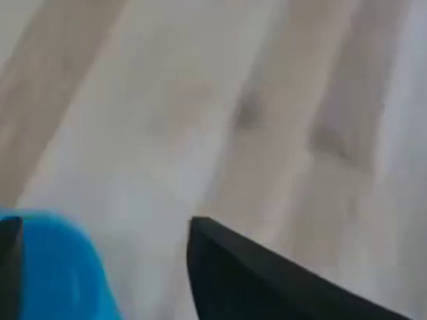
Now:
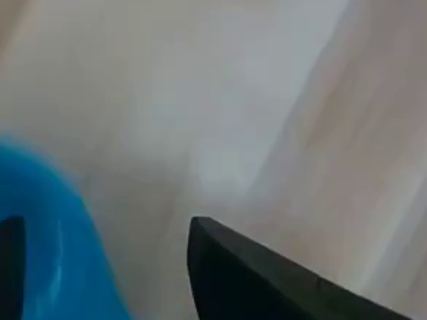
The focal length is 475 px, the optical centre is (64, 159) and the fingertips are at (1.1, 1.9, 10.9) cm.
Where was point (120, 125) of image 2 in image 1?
[101, 214]
